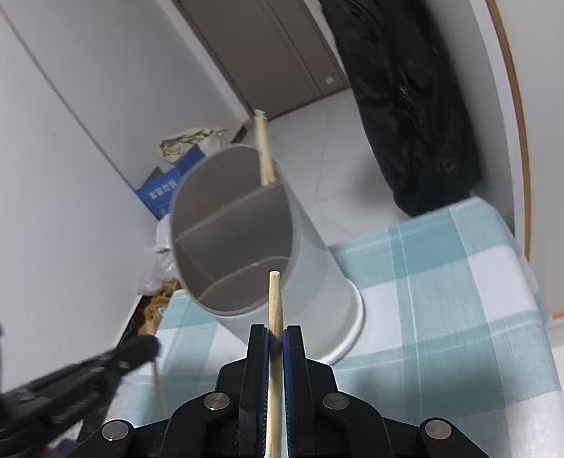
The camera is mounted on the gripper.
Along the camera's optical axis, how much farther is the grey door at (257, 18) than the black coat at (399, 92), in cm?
by 169.6 centimetres
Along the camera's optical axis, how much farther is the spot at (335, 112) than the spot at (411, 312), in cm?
by 177.1 centimetres
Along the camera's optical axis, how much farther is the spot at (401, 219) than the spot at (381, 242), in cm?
by 64.2 centimetres
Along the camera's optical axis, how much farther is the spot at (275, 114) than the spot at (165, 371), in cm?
by 224.2 centimetres
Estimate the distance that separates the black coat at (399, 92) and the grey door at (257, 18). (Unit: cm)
Estimated: 221.2 centimetres.
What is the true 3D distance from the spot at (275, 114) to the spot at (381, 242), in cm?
About 245.5 centimetres.
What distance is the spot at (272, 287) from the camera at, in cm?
The depth is 13.8 centimetres.
